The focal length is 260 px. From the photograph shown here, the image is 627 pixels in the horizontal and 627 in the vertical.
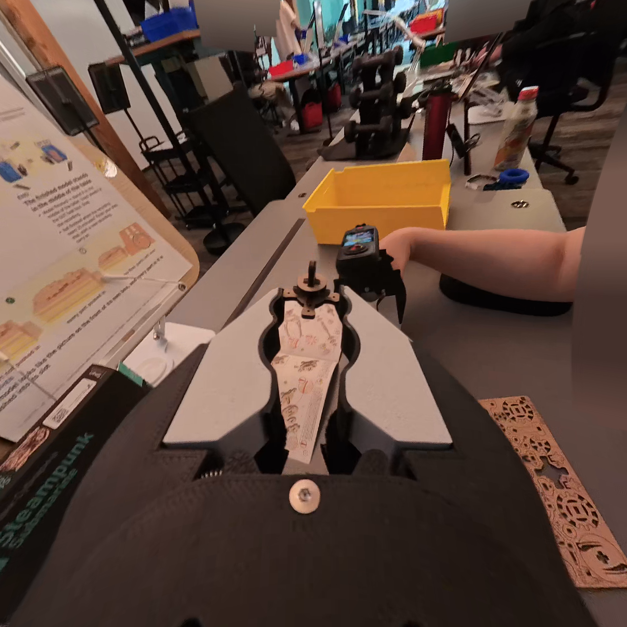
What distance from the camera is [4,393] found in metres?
0.258

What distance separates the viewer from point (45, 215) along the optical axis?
298 millimetres

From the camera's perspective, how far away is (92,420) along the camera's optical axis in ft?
0.816

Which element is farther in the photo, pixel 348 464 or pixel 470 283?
pixel 470 283

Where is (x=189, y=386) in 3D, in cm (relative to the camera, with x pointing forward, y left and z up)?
(7.8, 3.7, -2.2)

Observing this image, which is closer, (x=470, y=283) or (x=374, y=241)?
(x=374, y=241)

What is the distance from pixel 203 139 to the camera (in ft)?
2.738

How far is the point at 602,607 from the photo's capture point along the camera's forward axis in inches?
8.37

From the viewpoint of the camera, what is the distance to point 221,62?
12.347 ft

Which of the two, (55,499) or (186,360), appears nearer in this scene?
(186,360)

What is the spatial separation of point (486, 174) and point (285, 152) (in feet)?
11.371

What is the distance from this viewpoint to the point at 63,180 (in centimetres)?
31.3

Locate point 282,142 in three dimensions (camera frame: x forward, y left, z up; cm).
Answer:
(397.5, 46.6, 258.8)

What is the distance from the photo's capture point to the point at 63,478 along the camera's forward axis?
9.11 inches

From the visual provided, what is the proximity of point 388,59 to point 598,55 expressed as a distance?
4.547 feet

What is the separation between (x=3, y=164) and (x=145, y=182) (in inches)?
114.19

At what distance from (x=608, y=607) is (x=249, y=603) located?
359 millimetres

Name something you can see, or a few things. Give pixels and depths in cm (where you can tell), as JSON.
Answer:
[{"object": "small wooden assembly", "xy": [310, 292], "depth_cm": 12.8}, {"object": "yellow bin", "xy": [380, 200]}, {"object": "dark product box", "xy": [51, 437], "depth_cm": 22.4}, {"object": "instruction board", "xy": [68, 237], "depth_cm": 31.1}]
